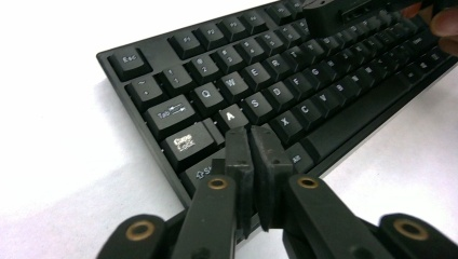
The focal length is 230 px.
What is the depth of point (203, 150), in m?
0.12
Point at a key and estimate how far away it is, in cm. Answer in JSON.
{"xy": [189, 145], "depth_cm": 11.9}
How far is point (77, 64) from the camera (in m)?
0.15
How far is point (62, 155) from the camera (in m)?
0.12
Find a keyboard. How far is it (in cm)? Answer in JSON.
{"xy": [239, 70], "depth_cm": 15.2}
